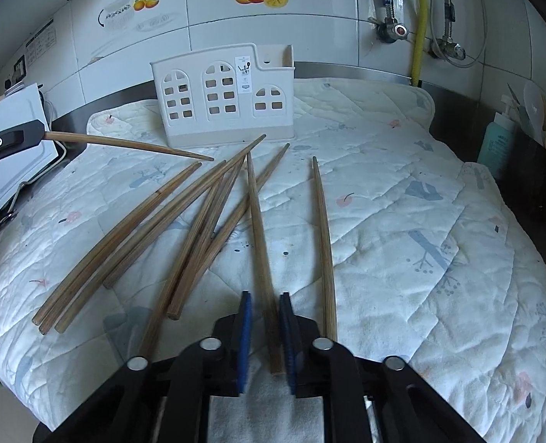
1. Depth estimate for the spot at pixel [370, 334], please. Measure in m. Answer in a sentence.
From the viewpoint of this photo, the spot at pixel [370, 334] is 0.107 m away.
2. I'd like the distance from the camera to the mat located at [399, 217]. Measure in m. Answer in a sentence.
From the lens, the mat located at [399, 217] is about 0.181 m away.
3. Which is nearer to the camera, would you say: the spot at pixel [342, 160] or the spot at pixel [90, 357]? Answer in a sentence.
Weighing the spot at pixel [342, 160] against the spot at pixel [90, 357] for camera distance, the nearer is the spot at pixel [90, 357].
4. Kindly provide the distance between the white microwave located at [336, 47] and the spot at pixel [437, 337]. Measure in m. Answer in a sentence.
I can't spot any white microwave.
